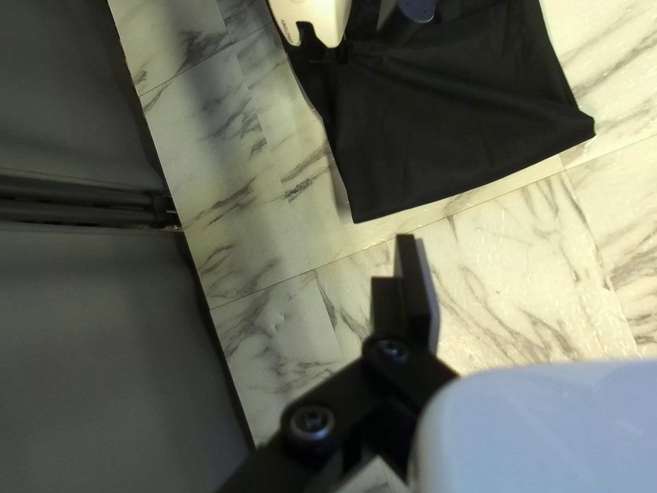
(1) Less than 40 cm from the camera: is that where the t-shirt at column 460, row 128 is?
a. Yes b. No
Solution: b.
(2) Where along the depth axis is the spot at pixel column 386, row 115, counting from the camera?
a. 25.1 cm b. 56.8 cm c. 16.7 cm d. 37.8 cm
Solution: b.
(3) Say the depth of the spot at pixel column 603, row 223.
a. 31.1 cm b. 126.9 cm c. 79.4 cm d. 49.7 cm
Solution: d.
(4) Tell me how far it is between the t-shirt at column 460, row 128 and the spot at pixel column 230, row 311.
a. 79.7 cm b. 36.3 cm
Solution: b.
